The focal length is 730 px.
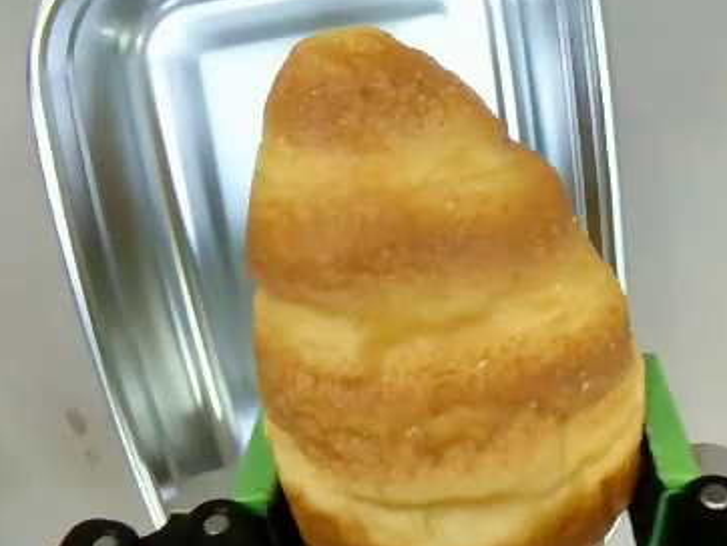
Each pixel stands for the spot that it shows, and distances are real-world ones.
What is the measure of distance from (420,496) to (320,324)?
2.7cm

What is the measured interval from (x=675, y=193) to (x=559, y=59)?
3.15 inches

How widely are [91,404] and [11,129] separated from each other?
0.094 metres

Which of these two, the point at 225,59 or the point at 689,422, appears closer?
the point at 225,59

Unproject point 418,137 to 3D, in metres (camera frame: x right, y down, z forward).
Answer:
(0.007, -0.018, 0.094)

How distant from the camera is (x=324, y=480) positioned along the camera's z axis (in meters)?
0.103

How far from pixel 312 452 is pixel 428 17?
0.425 ft

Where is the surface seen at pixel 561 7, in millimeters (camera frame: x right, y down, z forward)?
(43, -58, 148)

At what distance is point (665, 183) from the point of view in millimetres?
213

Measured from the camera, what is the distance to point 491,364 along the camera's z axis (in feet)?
0.312

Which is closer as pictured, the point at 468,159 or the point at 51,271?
the point at 468,159

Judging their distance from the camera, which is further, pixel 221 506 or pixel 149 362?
pixel 149 362

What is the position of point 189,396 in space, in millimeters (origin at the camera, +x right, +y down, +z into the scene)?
(-53, 38, 217)

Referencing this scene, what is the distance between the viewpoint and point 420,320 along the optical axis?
0.095 meters

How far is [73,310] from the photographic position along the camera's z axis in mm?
222

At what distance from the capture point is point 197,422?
219 millimetres

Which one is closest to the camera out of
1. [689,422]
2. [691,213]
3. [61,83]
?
[61,83]

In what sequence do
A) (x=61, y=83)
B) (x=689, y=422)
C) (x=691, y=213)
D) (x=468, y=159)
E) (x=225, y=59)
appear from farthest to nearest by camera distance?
(x=689, y=422)
(x=691, y=213)
(x=225, y=59)
(x=61, y=83)
(x=468, y=159)

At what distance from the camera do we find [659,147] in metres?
0.209

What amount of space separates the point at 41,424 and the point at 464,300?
196mm

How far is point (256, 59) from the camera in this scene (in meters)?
0.192

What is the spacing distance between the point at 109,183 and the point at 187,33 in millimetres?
46

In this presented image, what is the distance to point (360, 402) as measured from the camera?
97 mm
